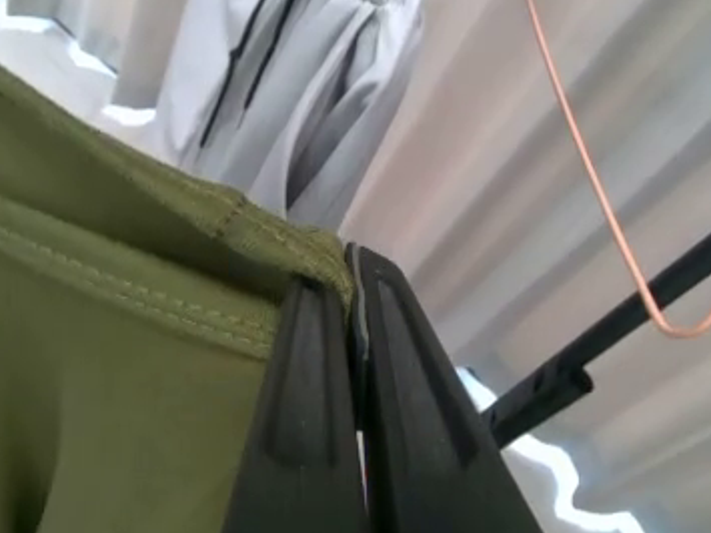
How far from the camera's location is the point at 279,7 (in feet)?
1.459

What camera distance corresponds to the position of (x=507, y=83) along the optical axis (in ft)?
3.681

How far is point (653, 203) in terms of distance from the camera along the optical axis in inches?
43.31

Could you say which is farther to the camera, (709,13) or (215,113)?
(709,13)

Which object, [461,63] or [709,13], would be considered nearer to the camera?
[709,13]

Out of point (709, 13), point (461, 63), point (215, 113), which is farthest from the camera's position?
point (461, 63)

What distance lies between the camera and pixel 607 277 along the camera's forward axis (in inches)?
47.05

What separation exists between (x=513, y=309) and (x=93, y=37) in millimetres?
1186

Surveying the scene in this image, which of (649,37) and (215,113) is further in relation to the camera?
(649,37)

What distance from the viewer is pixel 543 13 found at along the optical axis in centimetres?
103.6

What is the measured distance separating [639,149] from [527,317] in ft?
1.279

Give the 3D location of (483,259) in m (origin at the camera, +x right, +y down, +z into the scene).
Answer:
(0.237, -0.013, 1.252)

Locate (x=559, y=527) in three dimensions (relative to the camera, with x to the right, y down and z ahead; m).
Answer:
(0.420, 0.543, 1.371)

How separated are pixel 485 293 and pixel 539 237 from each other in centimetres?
15.7

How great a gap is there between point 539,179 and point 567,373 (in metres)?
0.687

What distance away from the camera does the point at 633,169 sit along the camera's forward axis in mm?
1073

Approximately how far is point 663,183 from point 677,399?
1.415ft

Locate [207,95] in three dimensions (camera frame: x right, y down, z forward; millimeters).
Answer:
(-130, -150, 559)

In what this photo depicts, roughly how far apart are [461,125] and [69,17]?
1045 mm

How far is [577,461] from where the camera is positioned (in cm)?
143.3

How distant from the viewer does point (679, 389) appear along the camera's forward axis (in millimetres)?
1237

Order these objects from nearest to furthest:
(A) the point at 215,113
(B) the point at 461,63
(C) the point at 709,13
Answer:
(A) the point at 215,113 < (C) the point at 709,13 < (B) the point at 461,63

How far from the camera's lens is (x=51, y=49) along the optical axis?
1554 mm
